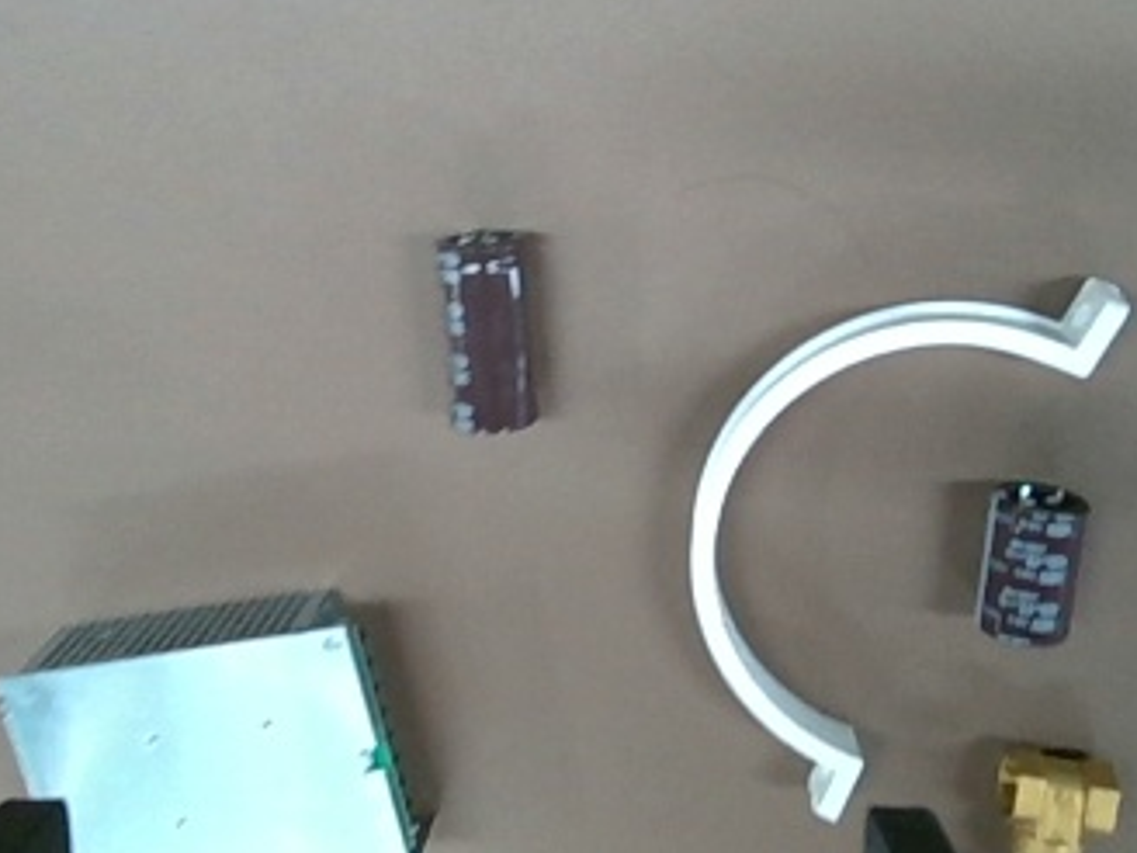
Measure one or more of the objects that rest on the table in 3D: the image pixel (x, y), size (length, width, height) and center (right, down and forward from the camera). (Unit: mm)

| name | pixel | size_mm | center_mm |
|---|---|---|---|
| black cylindrical capacitor | [1034, 546] | [48, 28, 30] | [147, 42, 438] |
| black cylindrical capacitor | [483, 275] | [63, 27, 26] | [-24, -32, 435] |

